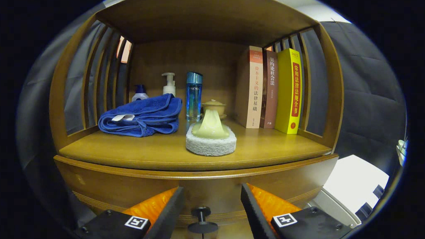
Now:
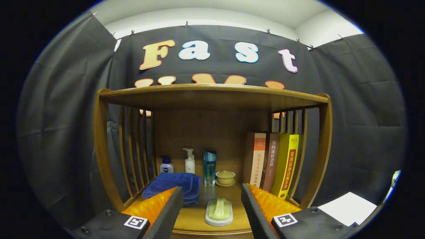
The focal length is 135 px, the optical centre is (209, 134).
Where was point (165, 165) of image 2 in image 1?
[139, 95]
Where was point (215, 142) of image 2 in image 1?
[201, 68]
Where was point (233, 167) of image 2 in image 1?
[223, 99]
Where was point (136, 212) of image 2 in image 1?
on the gripper
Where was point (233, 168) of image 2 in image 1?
[223, 99]
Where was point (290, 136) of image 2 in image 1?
[291, 50]
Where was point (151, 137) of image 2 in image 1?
[127, 65]
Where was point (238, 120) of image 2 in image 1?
[228, 49]
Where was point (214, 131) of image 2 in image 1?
[200, 57]
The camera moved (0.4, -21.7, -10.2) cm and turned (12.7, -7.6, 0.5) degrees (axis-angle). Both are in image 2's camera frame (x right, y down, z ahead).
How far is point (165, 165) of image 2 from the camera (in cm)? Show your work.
Match in image 1: (139, 95)
Lens distortion: too large to triangulate
Depth by eye: about 56.7 cm
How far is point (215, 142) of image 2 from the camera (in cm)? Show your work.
Match in image 1: (201, 68)
Lens distortion: too large to triangulate
Depth by eye: about 60.6 cm
